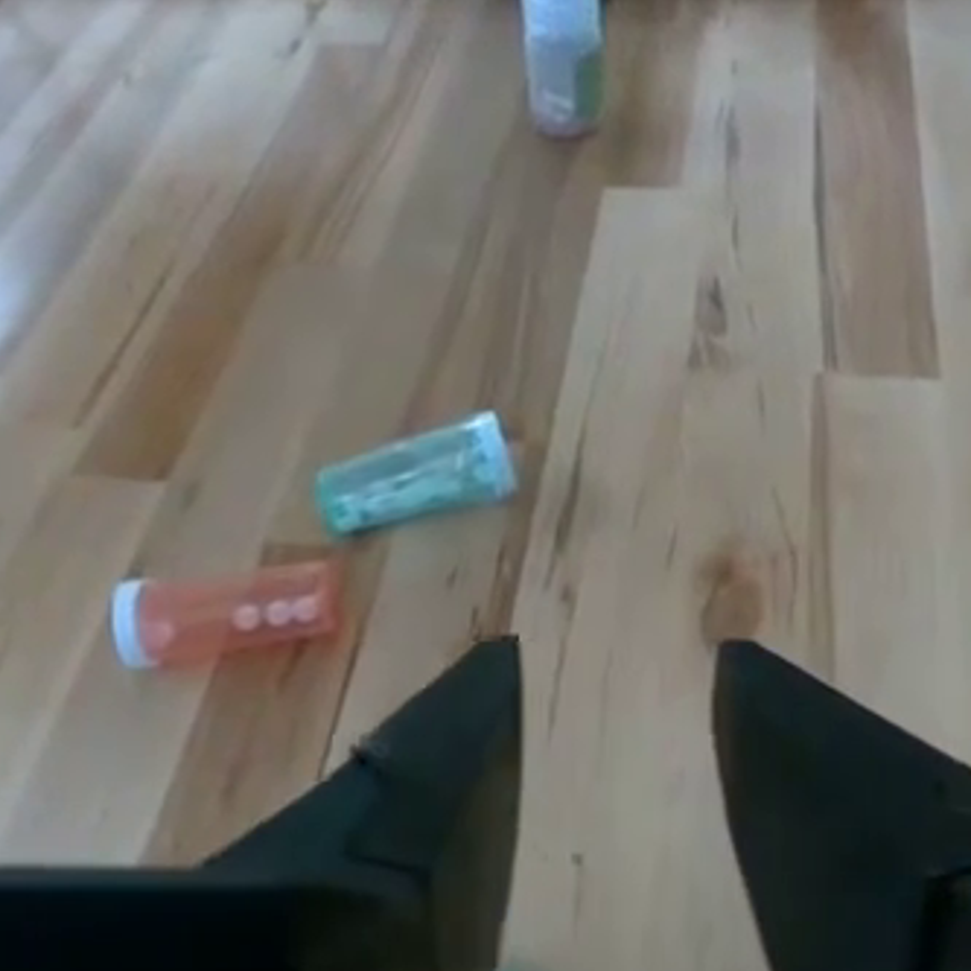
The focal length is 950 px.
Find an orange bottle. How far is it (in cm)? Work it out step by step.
Position in the image: (182, 625)
Endpoints: (111, 628), (338, 604)
Apparent size = √((338 − 111)² + (628 − 604)²) = 228 px
Actual size ≈ 6.5 cm
Depth = focal length × actual size ÷ apparent size = 950 × 6.5 ÷ 228 = 27.1 cm
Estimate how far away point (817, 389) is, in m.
0.328
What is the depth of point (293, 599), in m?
0.286
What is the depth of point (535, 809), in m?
0.255
